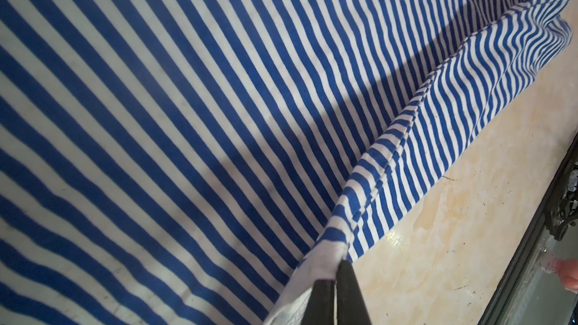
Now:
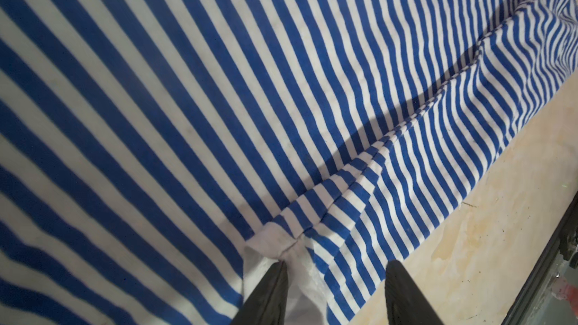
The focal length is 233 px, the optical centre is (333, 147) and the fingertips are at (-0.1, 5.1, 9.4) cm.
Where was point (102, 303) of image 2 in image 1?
[116, 250]
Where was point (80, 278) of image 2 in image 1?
[99, 227]
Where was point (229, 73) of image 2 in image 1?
[215, 57]
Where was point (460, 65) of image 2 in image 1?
[425, 52]
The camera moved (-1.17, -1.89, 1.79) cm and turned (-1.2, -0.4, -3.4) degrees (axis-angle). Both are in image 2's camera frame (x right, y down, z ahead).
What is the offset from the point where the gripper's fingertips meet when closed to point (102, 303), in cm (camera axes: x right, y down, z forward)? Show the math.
Same point in image 1: (116, 250)
Lens distortion: small
With the camera's turn undone = (116, 250) rotated by (1.2, 0.4, 3.4) degrees = (115, 231)
Disparity in y = 231 - 303 = -72 px
Pixels from centre = 231 - 147 = 84 px
Depth = (focal length * move down - pixels from centre * move ahead) / disparity = (233 * (-1.89) - 84 * 1.79) / (-72) = (-440.37 - 150.36) / (-72) = -590.73 / (-72) = 8.2 cm
Right of the camera ~ -8.2 cm
Down from the camera ~ 5.1 cm
From the fingertips = (right, down, depth) - fingertips = (-8.2, 5.1, 8.2) - (-0.1, 5.1, 9.4) = (-8.1, 0.0, -1.2) cm
Between the fingers? no
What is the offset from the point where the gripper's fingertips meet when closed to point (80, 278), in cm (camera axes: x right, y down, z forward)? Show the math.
Same point in image 1: (99, 227)
Lens distortion: small
With the camera's turn undone = (99, 227) rotated by (1.2, 0.4, 3.4) degrees = (100, 207)
Disparity in y = 207 - 278 = -71 px
Pixels from centre = 207 - 147 = 60 px
Depth = (focal length * move down - pixels from centre * move ahead) / disparity = (233 * (-1.89) - 60 * 1.79) / (-71) = (-440.37 - 107.4) / (-71) = -547.77 / (-71) = 7.7 cm
Right of the camera ~ -8.4 cm
Down from the camera ~ 4.0 cm
From the fingertips = (right, down, depth) - fingertips = (-8.4, 4.0, 7.7) - (-0.1, 5.1, 9.4) = (-8.3, -1.1, -1.7) cm
Between the fingers? no
